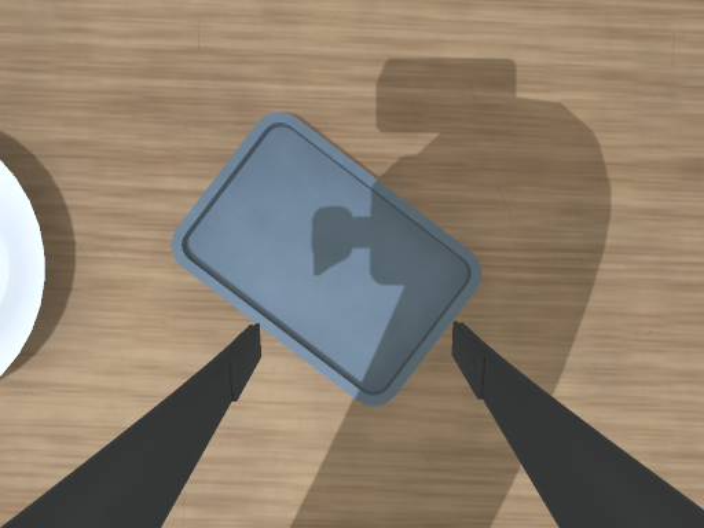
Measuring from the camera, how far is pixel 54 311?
233 mm

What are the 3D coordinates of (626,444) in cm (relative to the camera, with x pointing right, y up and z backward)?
(17.1, -11.3, -23.5)

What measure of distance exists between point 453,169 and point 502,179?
3.1 centimetres

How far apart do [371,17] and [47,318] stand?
0.273 m

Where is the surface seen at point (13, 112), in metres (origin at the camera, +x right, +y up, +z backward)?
(-0.209, 0.094, -0.233)

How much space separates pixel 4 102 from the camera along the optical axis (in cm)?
23.3

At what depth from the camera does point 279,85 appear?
0.234m

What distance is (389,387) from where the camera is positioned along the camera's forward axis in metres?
0.224

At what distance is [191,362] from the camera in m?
0.234

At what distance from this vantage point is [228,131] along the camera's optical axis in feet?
0.767

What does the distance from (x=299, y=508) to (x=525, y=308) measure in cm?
18.7

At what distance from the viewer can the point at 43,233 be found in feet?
0.765

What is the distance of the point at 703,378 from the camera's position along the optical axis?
9.27 inches

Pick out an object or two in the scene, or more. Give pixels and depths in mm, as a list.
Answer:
- tray [326,259]: 231 mm

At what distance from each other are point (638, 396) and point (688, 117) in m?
0.176
